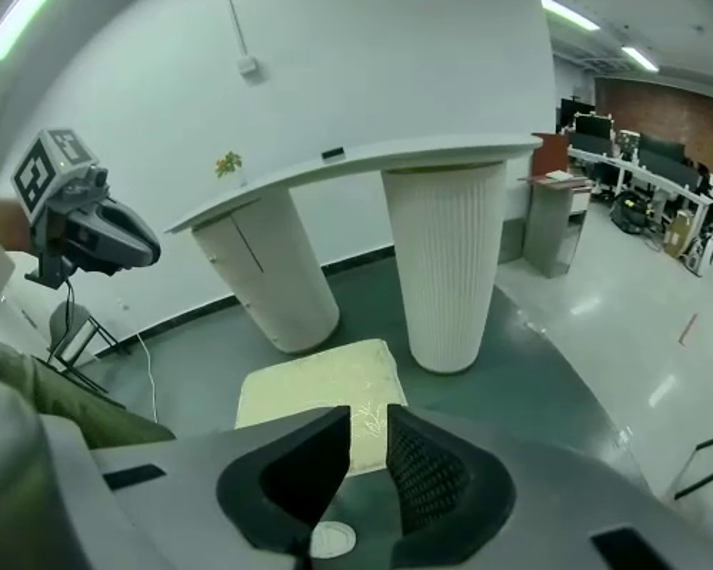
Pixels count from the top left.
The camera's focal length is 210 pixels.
Q1. Less than 100 cm from the camera: is that where the point at column 473, row 366 is?
A1. yes

Q2. Tell me if the point at column 403, row 236 is nearer to the camera than 90 cm.
A2. yes

Q3. Tell me the distance between the camera and the point at column 175, row 247. (Unit: centimetres)
A3. Looks like 114.2 cm.

Q4. How far does the camera sit from the point at column 193, row 289? (Unit: centimetres)
A4. It's roughly 131.4 cm from the lens.

Q5. Quick one: depth of the point at column 540, row 403? (Unit: centimetres)
A5. 52.4 cm from the camera.

